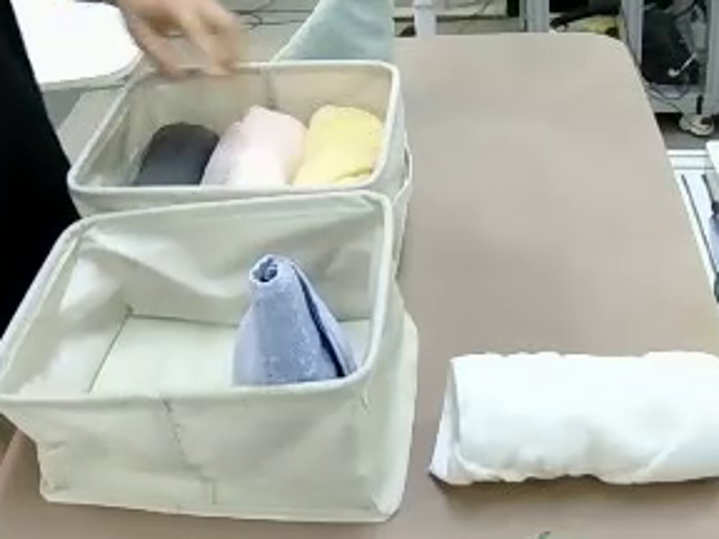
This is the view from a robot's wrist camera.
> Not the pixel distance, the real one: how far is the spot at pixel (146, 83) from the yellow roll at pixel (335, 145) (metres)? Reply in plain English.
Between the spot at pixel (146, 83) and the yellow roll at pixel (335, 145), the distance is 0.215 m.
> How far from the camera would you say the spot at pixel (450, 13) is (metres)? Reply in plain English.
The camera is separated from the spot at pixel (450, 13) by 3.809 m.
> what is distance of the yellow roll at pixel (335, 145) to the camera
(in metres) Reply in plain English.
From the lens, the yellow roll at pixel (335, 145) is about 0.865 m away.
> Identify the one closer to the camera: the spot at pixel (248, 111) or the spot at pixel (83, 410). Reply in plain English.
Depth-wise, of the spot at pixel (248, 111) and the spot at pixel (83, 410), the nearer is the spot at pixel (83, 410).
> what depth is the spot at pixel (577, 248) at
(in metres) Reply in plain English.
The estimated depth of the spot at pixel (577, 248) from the camera is 0.835 m.
